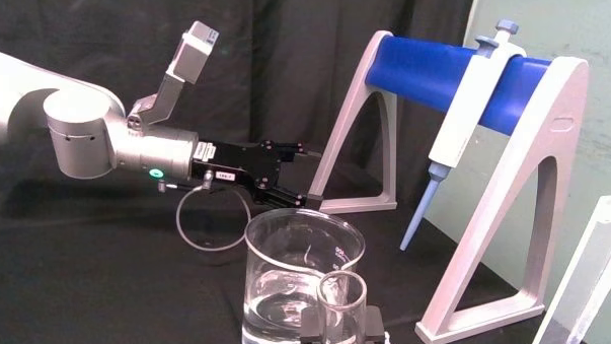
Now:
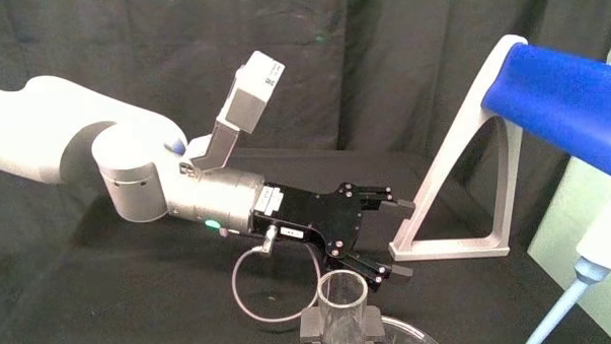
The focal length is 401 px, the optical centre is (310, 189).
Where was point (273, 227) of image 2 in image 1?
[209, 172]
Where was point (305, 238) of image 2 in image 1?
[236, 180]
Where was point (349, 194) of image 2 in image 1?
[269, 147]
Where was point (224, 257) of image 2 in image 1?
[159, 218]
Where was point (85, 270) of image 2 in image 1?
[22, 236]
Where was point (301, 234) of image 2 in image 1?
[233, 177]
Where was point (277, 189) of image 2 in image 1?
[210, 143]
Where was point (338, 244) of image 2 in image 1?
[264, 179]
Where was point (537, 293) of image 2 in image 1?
[418, 231]
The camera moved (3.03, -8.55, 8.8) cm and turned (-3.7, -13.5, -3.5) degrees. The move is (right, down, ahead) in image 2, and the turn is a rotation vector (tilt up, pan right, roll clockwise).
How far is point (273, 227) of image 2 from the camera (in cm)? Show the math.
In image 1: (209, 172)
Lens distortion: small
Corrected for the turn = (209, 172) rotated by (3.7, 13.5, 3.5) degrees = (307, 144)
Shift in y = 144 − 227 = -83 px
Pixels from centre = 144 − 189 = -45 px
Depth = (focal length × move down − pixels from centre × move ahead) ÷ shift = (401 × (-8.55) − (-45) × 8.8) ÷ (-83) = (-3428.55 − (-396)) ÷ (-83) = -3032.55 ÷ (-83) = 36.5 cm
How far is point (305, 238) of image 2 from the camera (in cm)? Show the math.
In image 1: (236, 180)
Lens distortion: small
Corrected for the turn = (236, 180) rotated by (3.7, 13.5, 3.5) degrees = (333, 153)
Shift in y = 153 − 238 = -85 px
Pixels from centre = 153 − 189 = -36 px
Depth = (focal length × move down − pixels from centre × move ahead) ÷ shift = (401 × (-8.55) − (-36) × 8.8) ÷ (-85) = (-3428.55 − (-316.8)) ÷ (-85) = -3111.75 ÷ (-85) = 36.6 cm
